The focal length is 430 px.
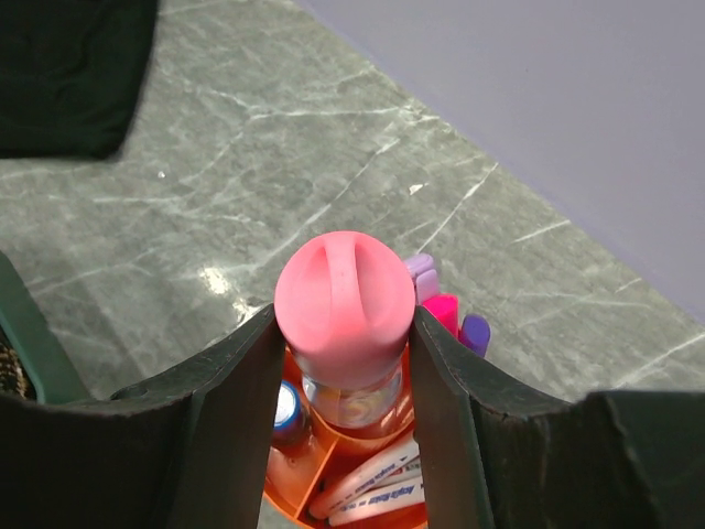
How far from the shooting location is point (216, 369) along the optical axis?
0.294 feet

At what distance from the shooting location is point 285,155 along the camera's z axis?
448 mm

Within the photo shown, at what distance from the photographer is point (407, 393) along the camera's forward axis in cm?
22.7

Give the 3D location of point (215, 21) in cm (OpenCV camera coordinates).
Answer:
(-18.4, -30.5, 54.4)

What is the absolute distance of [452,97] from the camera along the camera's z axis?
459 mm

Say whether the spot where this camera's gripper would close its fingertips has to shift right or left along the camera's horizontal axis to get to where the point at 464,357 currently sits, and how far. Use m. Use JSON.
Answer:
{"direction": "right", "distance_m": 0.028}

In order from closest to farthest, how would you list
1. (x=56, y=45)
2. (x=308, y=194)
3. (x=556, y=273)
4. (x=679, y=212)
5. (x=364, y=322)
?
(x=364, y=322) < (x=679, y=212) < (x=556, y=273) < (x=308, y=194) < (x=56, y=45)

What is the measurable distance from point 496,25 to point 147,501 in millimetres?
420

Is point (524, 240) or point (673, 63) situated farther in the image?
point (524, 240)

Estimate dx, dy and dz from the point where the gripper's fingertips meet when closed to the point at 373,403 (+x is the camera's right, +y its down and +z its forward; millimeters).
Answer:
(10, 35, 14)

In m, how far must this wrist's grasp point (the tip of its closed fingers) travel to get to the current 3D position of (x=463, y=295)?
0.25

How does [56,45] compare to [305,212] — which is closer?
[305,212]

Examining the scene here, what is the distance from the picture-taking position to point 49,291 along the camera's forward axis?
14.66 inches

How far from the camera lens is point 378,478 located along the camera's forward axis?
244 mm

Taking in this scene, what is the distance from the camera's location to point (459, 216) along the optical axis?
1.379ft

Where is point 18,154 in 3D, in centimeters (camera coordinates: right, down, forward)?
(-34.6, -10.8, 43.2)

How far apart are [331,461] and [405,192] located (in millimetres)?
269

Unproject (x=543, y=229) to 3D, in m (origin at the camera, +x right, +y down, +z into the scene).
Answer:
(0.176, -0.031, 0.416)

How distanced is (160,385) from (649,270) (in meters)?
0.43

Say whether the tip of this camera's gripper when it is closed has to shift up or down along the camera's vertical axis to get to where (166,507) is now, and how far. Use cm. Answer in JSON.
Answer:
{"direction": "down", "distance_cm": 1.9}

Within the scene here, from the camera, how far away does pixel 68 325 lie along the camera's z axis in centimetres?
35.9

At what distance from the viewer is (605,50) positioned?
31.5cm

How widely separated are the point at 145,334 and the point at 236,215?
0.13m

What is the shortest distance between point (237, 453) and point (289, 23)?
0.57 m

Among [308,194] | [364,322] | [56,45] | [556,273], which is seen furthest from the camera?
[56,45]

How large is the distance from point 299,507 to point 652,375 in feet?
1.00

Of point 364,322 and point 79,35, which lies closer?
point 364,322
